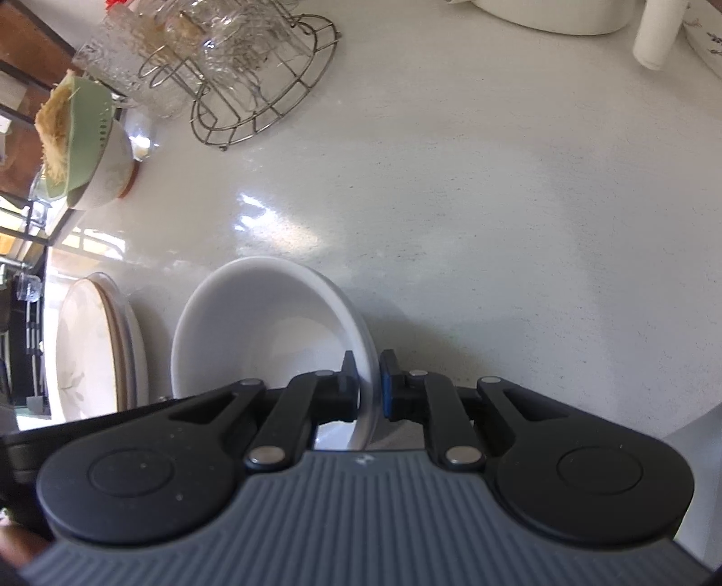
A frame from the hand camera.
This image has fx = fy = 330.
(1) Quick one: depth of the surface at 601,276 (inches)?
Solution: Around 5.8 in.
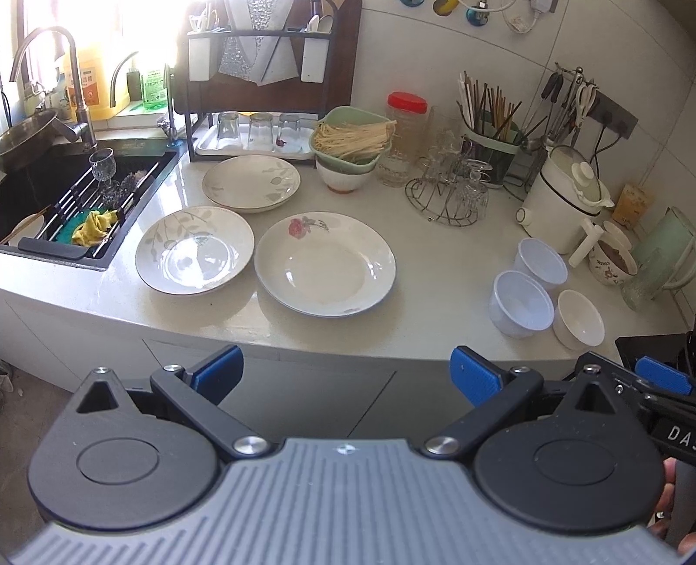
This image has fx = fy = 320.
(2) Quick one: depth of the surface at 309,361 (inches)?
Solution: Around 16.7 in.
